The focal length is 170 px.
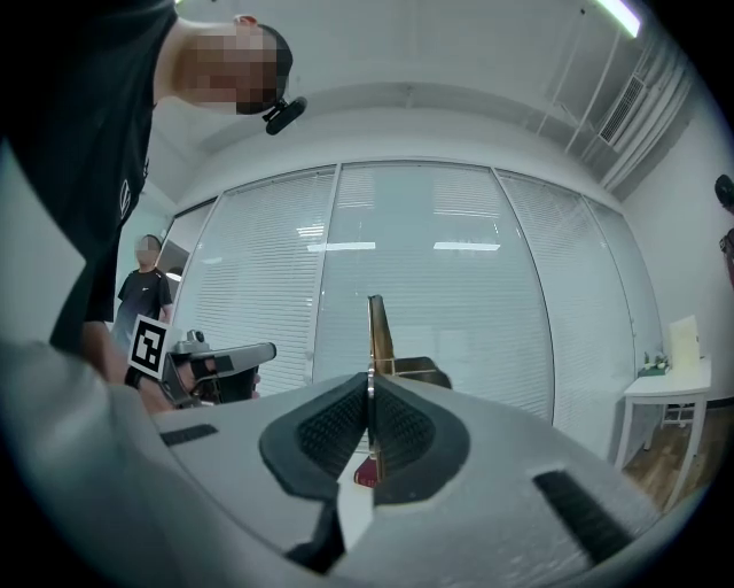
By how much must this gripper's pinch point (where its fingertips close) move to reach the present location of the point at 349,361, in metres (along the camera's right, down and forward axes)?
(-0.068, 0.221, 0.552)

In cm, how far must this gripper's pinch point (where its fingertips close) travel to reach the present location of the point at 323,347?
62.9

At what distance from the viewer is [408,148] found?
1.158 meters

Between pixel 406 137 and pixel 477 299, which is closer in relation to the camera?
pixel 477 299

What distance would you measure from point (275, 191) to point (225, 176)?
3.356ft

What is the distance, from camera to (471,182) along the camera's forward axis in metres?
0.981

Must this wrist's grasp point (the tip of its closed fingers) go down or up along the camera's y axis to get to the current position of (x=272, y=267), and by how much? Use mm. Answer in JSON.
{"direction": "up", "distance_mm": 189}

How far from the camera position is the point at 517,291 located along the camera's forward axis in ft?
2.294

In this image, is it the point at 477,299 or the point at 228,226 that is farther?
the point at 228,226

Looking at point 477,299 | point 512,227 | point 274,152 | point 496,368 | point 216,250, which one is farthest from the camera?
point 274,152

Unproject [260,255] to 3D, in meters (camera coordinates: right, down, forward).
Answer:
(-0.622, -0.213, 0.901)

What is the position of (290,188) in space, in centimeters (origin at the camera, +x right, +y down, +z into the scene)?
(-56.4, -75.4, 109.4)

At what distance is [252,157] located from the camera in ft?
4.582

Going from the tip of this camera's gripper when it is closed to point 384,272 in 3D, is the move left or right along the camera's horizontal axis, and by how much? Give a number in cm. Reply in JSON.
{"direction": "right", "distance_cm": 8.3}

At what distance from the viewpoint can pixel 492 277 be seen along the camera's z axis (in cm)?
73.7

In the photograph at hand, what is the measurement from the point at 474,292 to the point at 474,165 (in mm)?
1083

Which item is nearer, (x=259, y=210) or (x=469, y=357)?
(x=469, y=357)

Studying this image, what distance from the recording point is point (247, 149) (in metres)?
1.520

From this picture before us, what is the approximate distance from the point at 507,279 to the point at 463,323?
349 millimetres

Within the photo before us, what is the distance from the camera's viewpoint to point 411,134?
49.20 inches

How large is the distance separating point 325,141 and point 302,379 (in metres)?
1.896

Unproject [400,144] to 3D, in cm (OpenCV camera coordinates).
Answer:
(27.7, -125.5, 119.3)

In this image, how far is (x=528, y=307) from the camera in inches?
26.25

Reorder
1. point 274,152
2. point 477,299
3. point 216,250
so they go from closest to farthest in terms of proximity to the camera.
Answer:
point 477,299 < point 216,250 < point 274,152

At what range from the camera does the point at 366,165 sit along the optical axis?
110.8cm

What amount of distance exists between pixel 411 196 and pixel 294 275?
80.9cm

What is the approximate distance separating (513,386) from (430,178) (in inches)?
50.01
